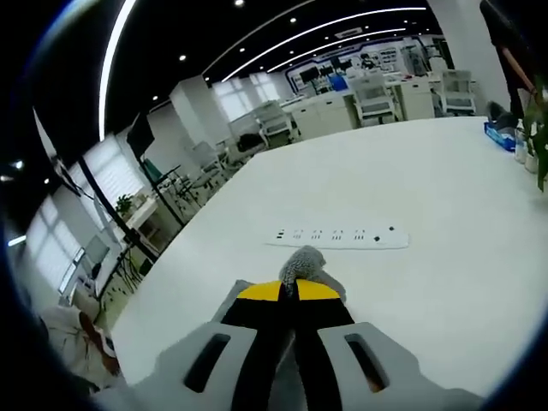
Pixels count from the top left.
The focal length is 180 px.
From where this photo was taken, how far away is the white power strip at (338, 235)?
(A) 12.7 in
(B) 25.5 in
(A)
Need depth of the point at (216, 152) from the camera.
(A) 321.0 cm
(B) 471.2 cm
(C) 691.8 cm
(A)
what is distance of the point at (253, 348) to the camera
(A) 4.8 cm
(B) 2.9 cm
(A)
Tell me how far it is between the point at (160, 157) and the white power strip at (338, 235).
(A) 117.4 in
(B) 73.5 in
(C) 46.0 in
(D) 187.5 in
(D)
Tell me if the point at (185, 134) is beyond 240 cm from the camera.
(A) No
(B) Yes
(B)
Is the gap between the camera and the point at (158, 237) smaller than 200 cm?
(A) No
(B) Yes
(A)
